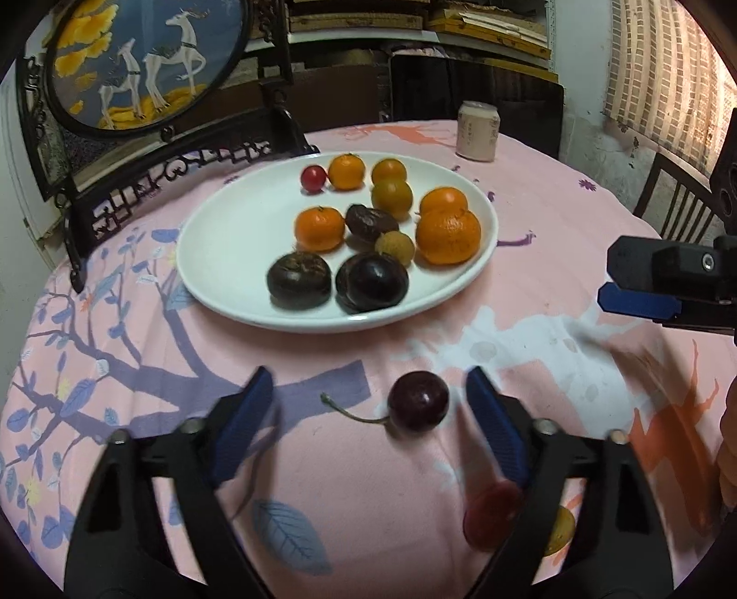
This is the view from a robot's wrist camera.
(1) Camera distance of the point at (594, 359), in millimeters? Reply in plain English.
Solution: The distance from the camera to the point at (594, 359) is 140 mm.
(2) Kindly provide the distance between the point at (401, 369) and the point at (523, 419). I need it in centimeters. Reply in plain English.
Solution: From the point at (401, 369) to the point at (523, 419) it is 7.9 cm.
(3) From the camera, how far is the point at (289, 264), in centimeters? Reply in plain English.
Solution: The distance between the lens and the point at (289, 264) is 16.0 cm.
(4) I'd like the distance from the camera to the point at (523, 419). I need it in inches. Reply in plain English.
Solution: Looking through the camera, the point at (523, 419) is about 2.9 in away.
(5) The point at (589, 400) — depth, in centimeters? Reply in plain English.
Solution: The estimated depth of the point at (589, 400) from the camera is 12.1 cm.
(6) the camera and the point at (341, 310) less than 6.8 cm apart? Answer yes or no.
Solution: No
